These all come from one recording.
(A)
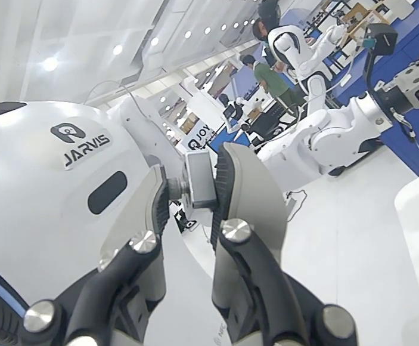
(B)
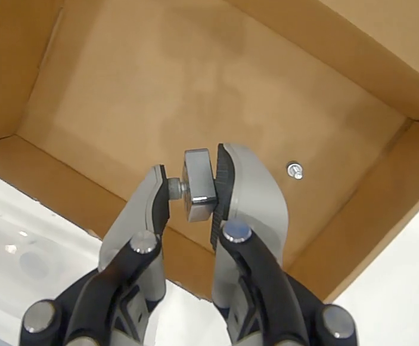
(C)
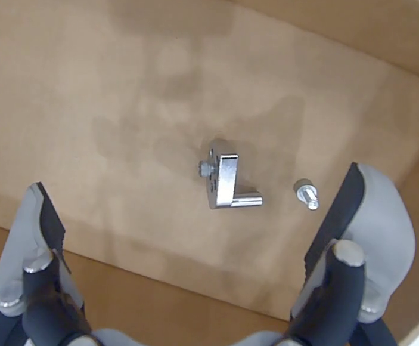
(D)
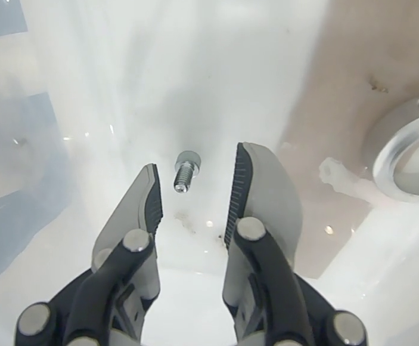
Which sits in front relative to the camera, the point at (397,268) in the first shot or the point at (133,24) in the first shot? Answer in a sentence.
Between the point at (397,268) in the first shot and the point at (133,24) in the first shot, the lens is nearest to the point at (397,268) in the first shot.
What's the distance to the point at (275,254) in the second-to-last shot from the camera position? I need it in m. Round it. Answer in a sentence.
The point at (275,254) in the second-to-last shot appears at a camera distance of 0.2 meters.
